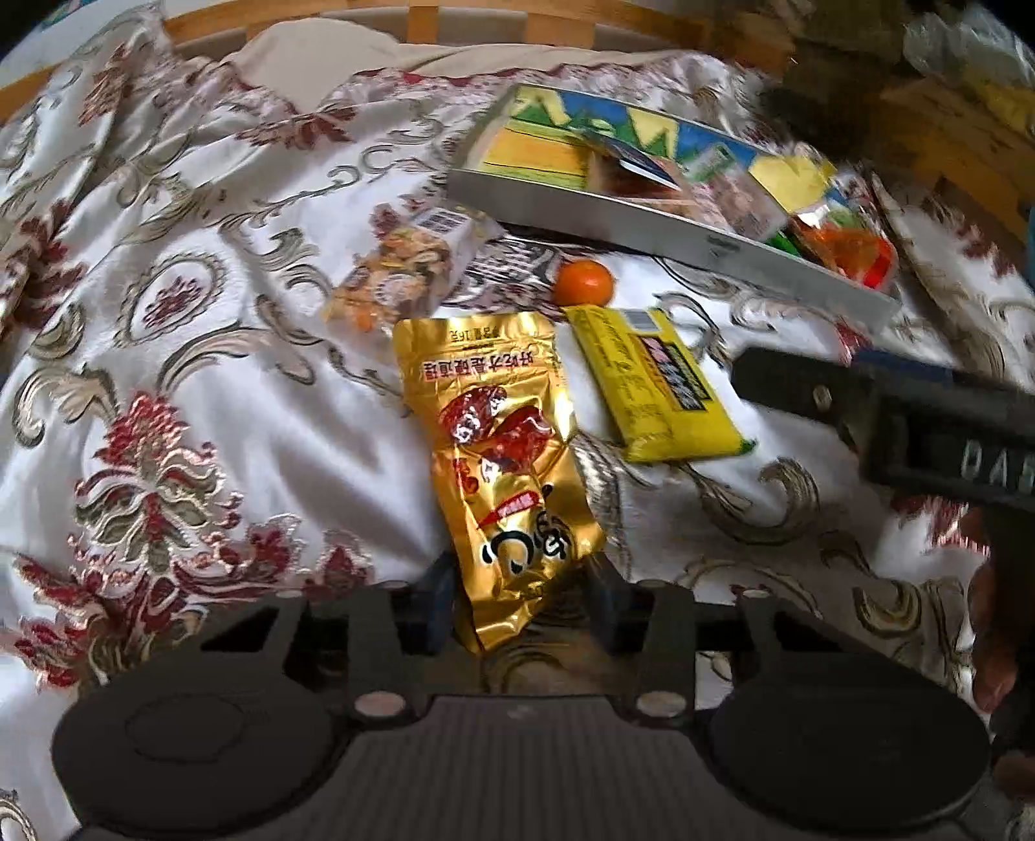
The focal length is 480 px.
How wide does the hand have to open to take the nut packet located at 483,381?
1.7 in
how long is the thing, the nut packet located at 483,381
Probably 3.5 in.
I want to know how far the nut packet located at 483,381 is from the camera.
5.7 in or so.
I want to know how far the small orange fruit located at 583,281 is from the yellow packet located at 666,410.
roughly 4.0 in
how far away is the yellow packet located at 666,410 from the camera in this shot
Close to 7.5 in.
